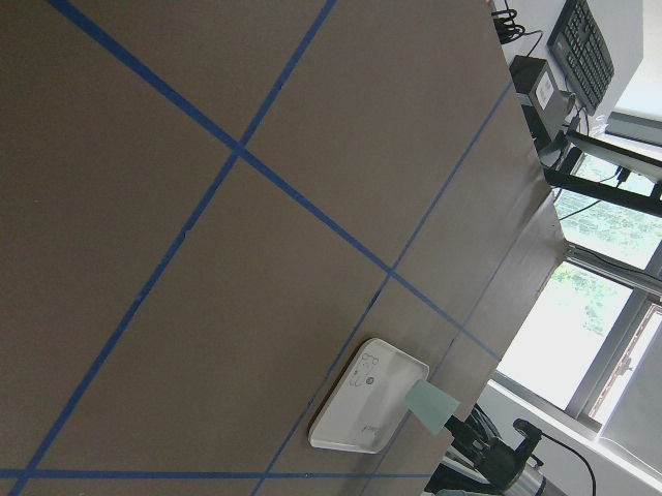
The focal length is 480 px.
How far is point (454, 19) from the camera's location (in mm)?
661

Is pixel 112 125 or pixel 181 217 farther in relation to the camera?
pixel 181 217

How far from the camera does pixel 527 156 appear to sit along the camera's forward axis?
995 millimetres

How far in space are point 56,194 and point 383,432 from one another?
0.850 meters

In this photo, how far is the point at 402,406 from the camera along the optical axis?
106.3cm

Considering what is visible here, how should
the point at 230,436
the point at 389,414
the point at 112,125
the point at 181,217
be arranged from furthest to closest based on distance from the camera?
the point at 389,414 > the point at 230,436 > the point at 181,217 > the point at 112,125

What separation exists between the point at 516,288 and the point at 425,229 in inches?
22.38

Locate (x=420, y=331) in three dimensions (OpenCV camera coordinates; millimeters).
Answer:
(182, 166, 980)

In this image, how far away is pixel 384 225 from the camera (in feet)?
2.436

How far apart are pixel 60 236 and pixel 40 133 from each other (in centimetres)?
8.9

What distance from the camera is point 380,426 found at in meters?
1.019

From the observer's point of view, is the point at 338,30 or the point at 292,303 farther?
the point at 292,303

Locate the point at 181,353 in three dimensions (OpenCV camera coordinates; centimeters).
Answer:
(-17.5, 12.2, 56.3)

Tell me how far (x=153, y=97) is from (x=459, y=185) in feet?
1.895

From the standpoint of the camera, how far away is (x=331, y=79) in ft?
1.815

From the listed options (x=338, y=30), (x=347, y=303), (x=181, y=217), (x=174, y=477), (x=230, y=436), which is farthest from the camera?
(x=347, y=303)

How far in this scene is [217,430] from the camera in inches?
26.17

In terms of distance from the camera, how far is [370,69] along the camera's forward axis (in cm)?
59.0

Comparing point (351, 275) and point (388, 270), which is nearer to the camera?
point (351, 275)

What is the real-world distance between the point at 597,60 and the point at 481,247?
0.674m

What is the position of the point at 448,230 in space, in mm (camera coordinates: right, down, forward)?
(217, -35, 889)

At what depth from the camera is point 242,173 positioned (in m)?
0.520

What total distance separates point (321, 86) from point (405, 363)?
24.73 inches
